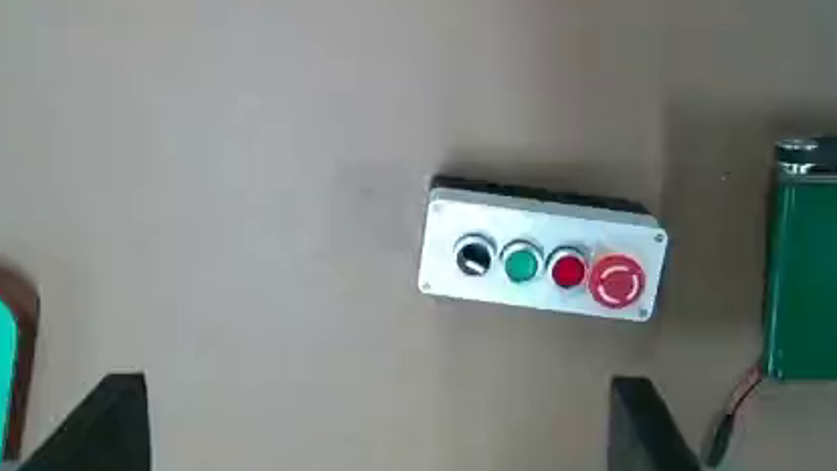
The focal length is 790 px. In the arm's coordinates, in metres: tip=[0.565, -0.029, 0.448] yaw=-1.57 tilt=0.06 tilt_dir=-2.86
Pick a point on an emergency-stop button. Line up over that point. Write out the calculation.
Emergency-stop button: pixel (617, 279)
Spot straight below the gripper: (415, 94)
Gap right in the picture ≈ 0.139 m
Gap up in the picture ≈ -0.118 m
Picture right, in the arm's axes = (cos(yaw), sin(yaw)) = (cos(-1.57), sin(-1.57)) = (0.001, -1.000)
Picture up, in the arm's axes = (-sin(yaw), cos(yaw)) = (1.000, 0.001)
Move = gap right × picture right + gap up × picture up = 0.139 × (0.001, -1.000) + (-0.118) × (1.000, 0.001) = (-0.118, -0.139) m
Goal = tip + move = (0.565, -0.029) + (-0.118, -0.139) = (0.447, -0.168) m
Length of the move = √((-0.118)² + (-0.139)²) = 0.182 m
Lined up before the move (within 0.02 m)? 0.182 ≥ 0.02, so no
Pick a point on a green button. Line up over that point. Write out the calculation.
Green button: pixel (518, 265)
Spot straight below the gripper: (415, 94)
Gap right in the picture ≈ 0.071 m
Gap up in the picture ≈ -0.111 m
Picture right, in the arm's axes = (cos(yaw), sin(yaw)) = (cos(-1.57), sin(-1.57)) = (0.001, -1.000)
Picture up, in the arm's axes = (-sin(yaw), cos(yaw)) = (1.000, 0.001)
Move = gap right × picture right + gap up × picture up = 0.071 × (0.001, -1.000) + (-0.111) × (1.000, 0.001) = (-0.111, -0.071) m
Goal = tip + move = (0.565, -0.029) + (-0.111, -0.071) = (0.454, -0.100) m
Length of the move = √((-0.111)² + (-0.071)²) = 0.132 m
Lined up before the move (within 0.02 m)? 0.132 ≥ 0.02, so no
